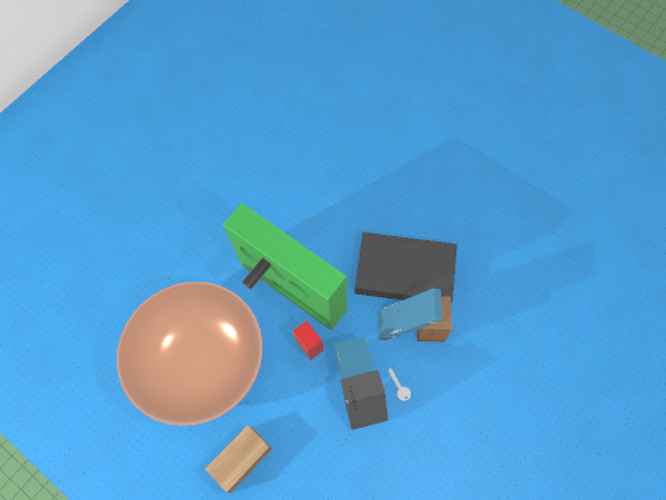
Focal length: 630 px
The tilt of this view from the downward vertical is 21°.
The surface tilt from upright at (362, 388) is 67°.
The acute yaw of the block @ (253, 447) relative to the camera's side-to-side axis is 46°.
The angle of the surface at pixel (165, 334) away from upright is 51°.
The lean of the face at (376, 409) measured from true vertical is 23°.
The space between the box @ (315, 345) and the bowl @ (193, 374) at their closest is 4.2 cm.
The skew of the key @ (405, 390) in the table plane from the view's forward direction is 33°.
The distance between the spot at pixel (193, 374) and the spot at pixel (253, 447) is 14.2 cm.
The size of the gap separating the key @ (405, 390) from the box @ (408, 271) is 10.2 cm.
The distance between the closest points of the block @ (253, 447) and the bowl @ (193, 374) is 3.1 cm.
